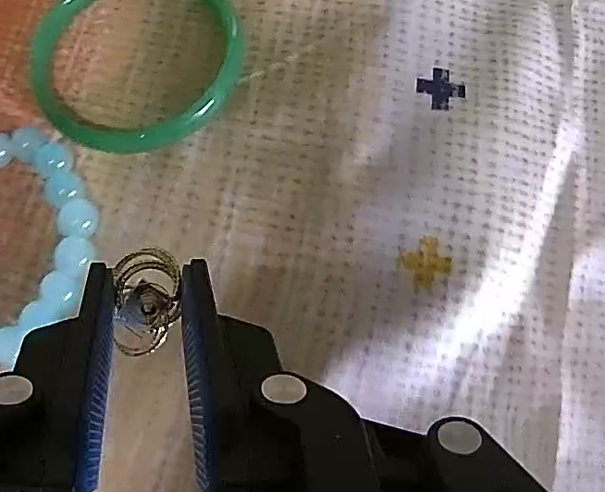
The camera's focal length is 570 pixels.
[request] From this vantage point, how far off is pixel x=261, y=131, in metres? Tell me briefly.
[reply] Measured from the camera, pixel x=261, y=131 is 0.172m away.
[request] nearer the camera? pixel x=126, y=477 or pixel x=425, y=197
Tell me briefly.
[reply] For pixel x=126, y=477 versus pixel x=425, y=197, closer to the camera is pixel x=126, y=477.
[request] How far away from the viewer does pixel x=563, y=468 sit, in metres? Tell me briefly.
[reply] The depth of pixel x=563, y=468 is 0.150m.
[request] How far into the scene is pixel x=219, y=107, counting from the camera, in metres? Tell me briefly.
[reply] The z-distance from the camera to pixel x=219, y=107 is 0.172m.
